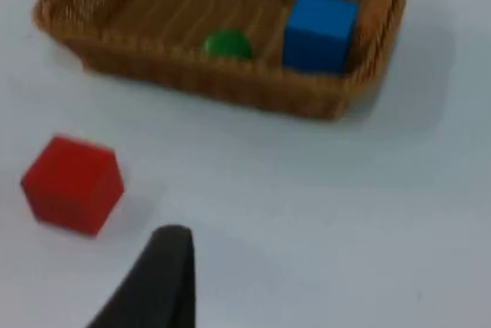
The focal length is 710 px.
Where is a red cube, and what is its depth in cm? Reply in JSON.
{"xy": [72, 182], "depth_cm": 47.4}
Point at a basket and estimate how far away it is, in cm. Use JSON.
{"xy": [202, 72], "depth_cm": 55.4}
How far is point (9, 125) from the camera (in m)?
0.587
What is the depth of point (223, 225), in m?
0.501
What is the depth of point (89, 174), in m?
0.479
